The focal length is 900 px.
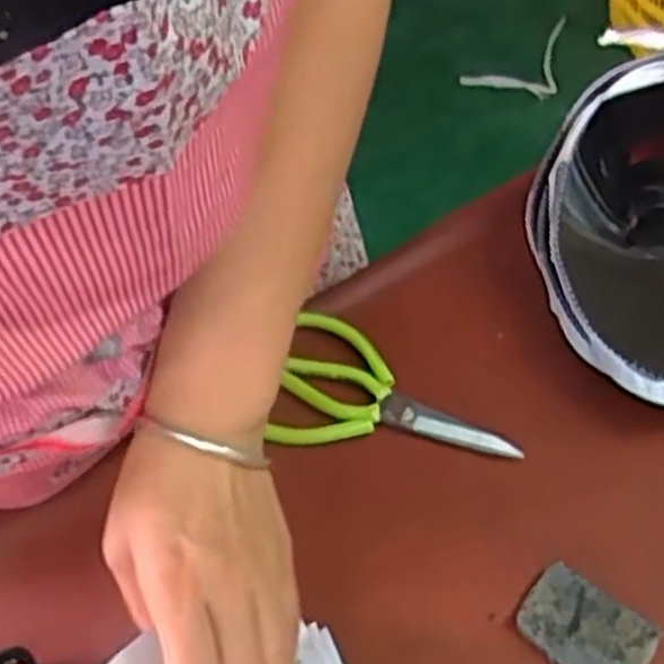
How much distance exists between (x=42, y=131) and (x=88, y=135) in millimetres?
12

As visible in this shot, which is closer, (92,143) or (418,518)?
(92,143)

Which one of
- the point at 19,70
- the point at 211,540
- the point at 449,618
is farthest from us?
the point at 449,618

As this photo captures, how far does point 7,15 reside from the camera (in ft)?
0.632

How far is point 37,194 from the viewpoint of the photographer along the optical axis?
220 mm

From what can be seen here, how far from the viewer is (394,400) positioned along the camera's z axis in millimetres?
588

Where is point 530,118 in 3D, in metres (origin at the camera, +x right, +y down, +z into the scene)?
(0.450, -0.483, 2.065)

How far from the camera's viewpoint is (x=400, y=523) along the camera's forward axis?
54.1cm

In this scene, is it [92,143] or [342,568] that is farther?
[342,568]

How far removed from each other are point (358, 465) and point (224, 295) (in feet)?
0.682

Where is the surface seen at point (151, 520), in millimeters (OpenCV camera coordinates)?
(-79, 82, 390)

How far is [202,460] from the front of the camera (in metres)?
0.400

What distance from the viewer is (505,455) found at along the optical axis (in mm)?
562

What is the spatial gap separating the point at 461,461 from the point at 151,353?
231mm

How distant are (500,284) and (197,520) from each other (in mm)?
355

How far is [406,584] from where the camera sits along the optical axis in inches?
20.30

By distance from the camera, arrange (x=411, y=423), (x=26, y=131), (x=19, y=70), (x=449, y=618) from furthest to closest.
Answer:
1. (x=411, y=423)
2. (x=449, y=618)
3. (x=26, y=131)
4. (x=19, y=70)

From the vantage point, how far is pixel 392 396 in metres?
0.590

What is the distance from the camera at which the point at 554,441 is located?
22.99 inches

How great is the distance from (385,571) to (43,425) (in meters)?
0.224

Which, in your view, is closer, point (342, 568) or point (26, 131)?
point (26, 131)

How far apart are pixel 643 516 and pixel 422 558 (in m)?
0.140

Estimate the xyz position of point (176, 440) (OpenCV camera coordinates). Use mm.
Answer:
(-70, 49, 402)
